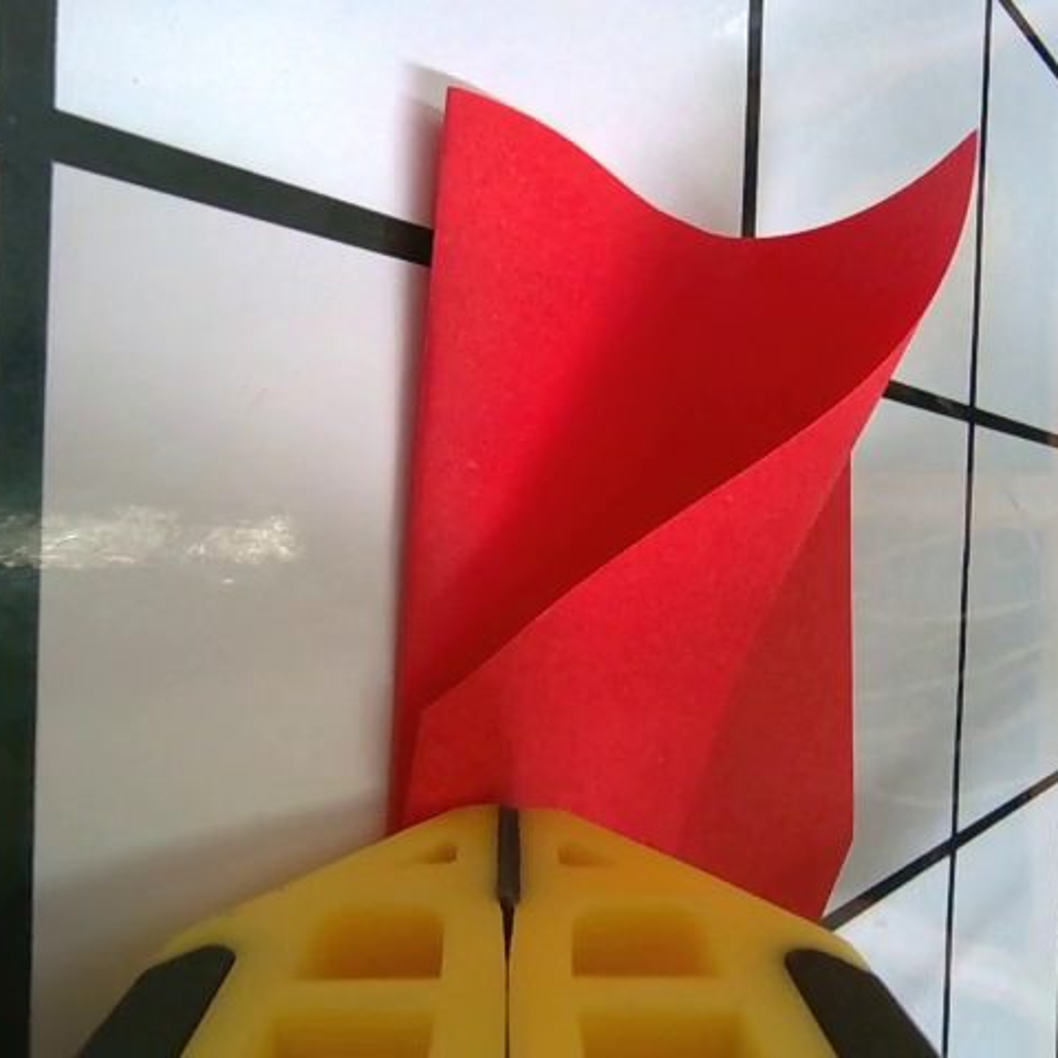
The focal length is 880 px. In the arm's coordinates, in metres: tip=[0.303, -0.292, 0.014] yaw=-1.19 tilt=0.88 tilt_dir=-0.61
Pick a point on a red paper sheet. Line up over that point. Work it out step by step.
Red paper sheet: pixel (644, 406)
Where the gripper would land: (475, 838)
Gap right in the image ≈ 0.025 m
Gap up in the image ≈ 0.050 m
Image right, in the arm's axes = (cos(yaw), sin(yaw)) = (cos(-1.19), sin(-1.19)) = (0.372, -0.928)
Image up, in the arm's axes = (-sin(yaw), cos(yaw)) = (0.928, 0.372)
Move = gap right · image right + gap up · image up = 0.025 · (0.372, -0.928) + 0.050 · (0.928, 0.372) = (0.056, -0.005) m
New position = tip + move = (0.303, -0.292) + (0.056, -0.005) = (0.359, -0.297) m
Distance to move = √(0.056² + (-0.005)²) = 0.056 m
Lined up already (within 0.02 m)? 0.056 ≥ 0.02, so no
